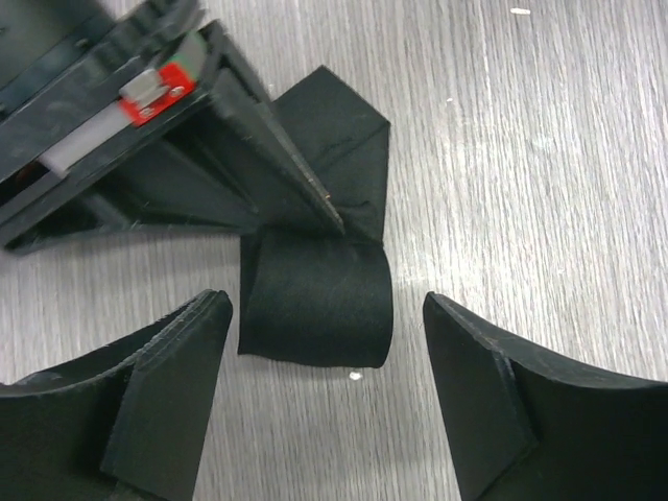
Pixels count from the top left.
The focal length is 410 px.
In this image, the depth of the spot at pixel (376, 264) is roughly 6.6 inches.
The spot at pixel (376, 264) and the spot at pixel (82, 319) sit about 5.5 inches from each other.
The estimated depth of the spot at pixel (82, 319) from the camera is 7.5 inches.
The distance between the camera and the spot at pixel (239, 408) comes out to 7.3 inches.
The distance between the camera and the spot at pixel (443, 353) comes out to 5.0 inches.
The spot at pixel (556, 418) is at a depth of 2.5 inches.
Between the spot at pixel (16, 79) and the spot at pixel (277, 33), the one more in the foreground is the spot at pixel (16, 79).
